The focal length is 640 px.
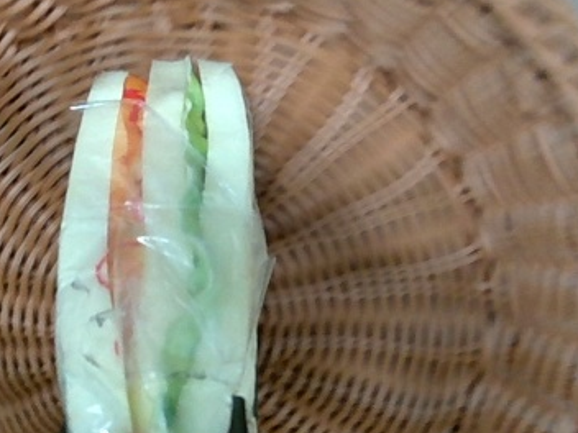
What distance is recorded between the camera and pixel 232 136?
0.161 m

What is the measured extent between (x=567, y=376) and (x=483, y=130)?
8.1cm

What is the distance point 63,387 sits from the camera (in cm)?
13.3

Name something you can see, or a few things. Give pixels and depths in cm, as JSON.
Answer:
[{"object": "reddish-brown wicker basket", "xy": [468, 250], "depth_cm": 22.7}, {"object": "sandwich", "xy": [155, 315], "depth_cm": 13.7}]

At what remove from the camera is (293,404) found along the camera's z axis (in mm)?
242

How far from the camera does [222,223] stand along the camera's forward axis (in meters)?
0.151

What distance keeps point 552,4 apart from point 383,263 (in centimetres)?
9.7

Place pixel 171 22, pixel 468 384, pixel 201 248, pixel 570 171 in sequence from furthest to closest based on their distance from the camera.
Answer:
1. pixel 468 384
2. pixel 171 22
3. pixel 570 171
4. pixel 201 248

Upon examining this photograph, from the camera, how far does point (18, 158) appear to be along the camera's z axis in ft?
0.741

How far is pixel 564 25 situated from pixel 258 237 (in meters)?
0.099

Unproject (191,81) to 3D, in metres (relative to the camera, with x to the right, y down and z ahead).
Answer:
(-0.026, -0.036, 0.167)

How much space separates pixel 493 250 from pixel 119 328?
13.8 centimetres

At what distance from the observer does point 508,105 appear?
0.197m

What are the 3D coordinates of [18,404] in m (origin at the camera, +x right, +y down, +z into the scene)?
(-0.107, 0.075, 0.240)

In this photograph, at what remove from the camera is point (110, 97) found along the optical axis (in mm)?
161

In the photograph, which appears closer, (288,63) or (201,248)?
(201,248)

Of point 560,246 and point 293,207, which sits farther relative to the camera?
point 293,207

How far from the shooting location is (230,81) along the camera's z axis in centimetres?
16.8
